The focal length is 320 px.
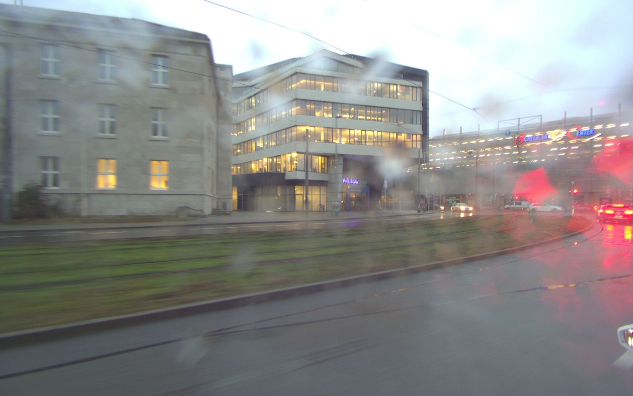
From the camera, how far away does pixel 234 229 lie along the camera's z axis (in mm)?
13925

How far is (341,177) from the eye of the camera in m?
53.0

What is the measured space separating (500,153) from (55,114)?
2938 centimetres

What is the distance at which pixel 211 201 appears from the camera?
1224 inches

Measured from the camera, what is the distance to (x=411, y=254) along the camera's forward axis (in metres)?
7.80

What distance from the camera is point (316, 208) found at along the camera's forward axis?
1844 inches

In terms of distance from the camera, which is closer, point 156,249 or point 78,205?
point 156,249

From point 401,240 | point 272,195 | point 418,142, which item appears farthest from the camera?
point 418,142

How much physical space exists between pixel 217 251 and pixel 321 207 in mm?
39314

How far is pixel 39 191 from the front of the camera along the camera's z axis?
19.2 m

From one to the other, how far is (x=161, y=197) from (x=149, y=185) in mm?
1169

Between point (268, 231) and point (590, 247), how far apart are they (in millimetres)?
11496

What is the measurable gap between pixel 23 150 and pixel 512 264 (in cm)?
2699

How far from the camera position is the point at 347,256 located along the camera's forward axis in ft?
25.5

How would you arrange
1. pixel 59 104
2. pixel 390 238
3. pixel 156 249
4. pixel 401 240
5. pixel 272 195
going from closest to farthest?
pixel 156 249
pixel 401 240
pixel 390 238
pixel 59 104
pixel 272 195

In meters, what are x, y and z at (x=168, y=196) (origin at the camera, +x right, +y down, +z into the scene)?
(-10.41, -0.25, 22.56)

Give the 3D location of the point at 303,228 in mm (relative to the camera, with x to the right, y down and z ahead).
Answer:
(-726, 1304, 15734)

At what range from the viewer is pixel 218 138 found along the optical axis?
35.0 metres

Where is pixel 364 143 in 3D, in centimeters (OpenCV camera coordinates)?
(695, -837, 4955)

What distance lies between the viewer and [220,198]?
115ft

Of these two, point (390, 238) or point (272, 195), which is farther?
point (272, 195)

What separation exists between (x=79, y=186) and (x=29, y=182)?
2534 millimetres

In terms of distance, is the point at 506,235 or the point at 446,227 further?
the point at 446,227
